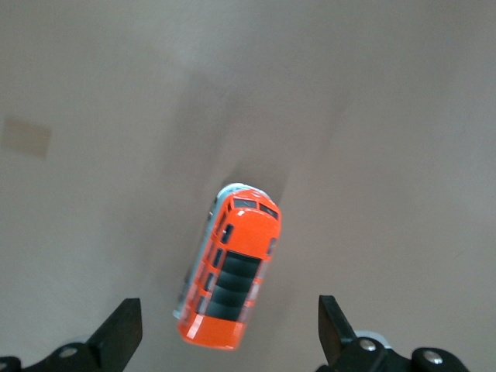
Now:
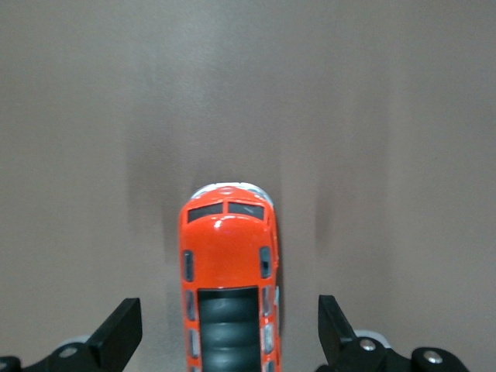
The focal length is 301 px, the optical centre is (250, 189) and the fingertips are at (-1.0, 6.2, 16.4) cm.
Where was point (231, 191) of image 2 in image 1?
[259, 195]
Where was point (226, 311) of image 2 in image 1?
[238, 267]
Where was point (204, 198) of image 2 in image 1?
[244, 194]
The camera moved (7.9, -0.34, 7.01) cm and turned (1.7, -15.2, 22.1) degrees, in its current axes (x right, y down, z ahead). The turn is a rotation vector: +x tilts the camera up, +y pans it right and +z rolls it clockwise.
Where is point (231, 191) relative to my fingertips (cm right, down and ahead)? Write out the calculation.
In image 1: (259, 195)
Lens distortion: small
Corrected for the turn = (259, 195) rotated by (-1.7, 15.2, -22.1) degrees = (343, 184)
Parallax in x = 343 − 231 = 112 px
Pixels from centre = 343 − 250 = 93 px
Depth = (focal length × move right − pixels from centre × move ahead) / parallax = (301 × 7.9 − 93 × 7.01) / 112 = (2377.9 − 651.93) / 112 = 1725.97 / 112 = 15.4 cm
Right of the camera = (x − centre x) × depth / focal length = (231 − 250) × 15.4 / 301 = -1.0 cm
Down from the camera = (y − centre y) × depth / focal length = (191 − 189) × 15.4 / 301 = 0.1 cm
From the fingertips = (right, down, depth) − fingertips = (-1.0, 0.1, 15.4) − (-1.0, 6.2, 16.4) = (0.0, -6.1, -1.0) cm
Would the fingertips close on that exact spot? no
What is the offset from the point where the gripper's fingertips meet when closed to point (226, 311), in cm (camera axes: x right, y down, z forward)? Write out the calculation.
In image 1: (238, 267)
Lens distortion: small
Corrected for the turn = (238, 267) rotated by (-1.7, 15.2, -22.1) degrees = (351, 263)
Parallax in x = 351 − 226 = 125 px
Pixels from centre = 351 − 250 = 101 px
Depth = (focal length × move right − pixels from centre × move ahead) / parallax = (301 × 7.9 − 101 × 7.01) / 125 = (2377.9 − 708.01) / 125 = 1669.89 / 125 = 13.4 cm
Right of the camera = (x − centre x) × depth / focal length = (226 − 250) × 13.4 / 301 = -1.1 cm
Down from the camera = (y − centre y) × depth / focal length = (311 − 189) × 13.4 / 301 = 5.4 cm
From the fingertips = (right, down, depth) − fingertips = (-1.1, 5.4, 13.4) − (-1.0, 6.2, 16.4) = (-0.1, -0.8, -3.0) cm
Would the fingertips close on that exact spot? maybe
